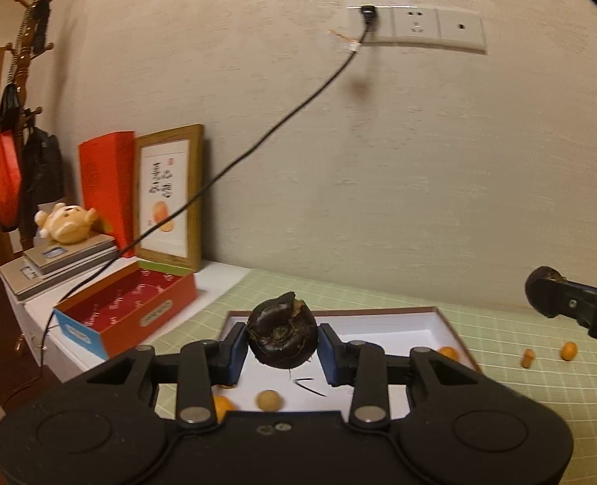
Can you see a wall socket strip? Reply YES or NO. YES.
Locate a green checked cloth and estimate the distance from the camera (m). (509, 328), 0.413 m
Now find how far point (148, 76) is from the plush toy at (65, 223). Answer in m. Leave out the unit. 0.473
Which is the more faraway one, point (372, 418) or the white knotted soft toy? No white knotted soft toy visible.
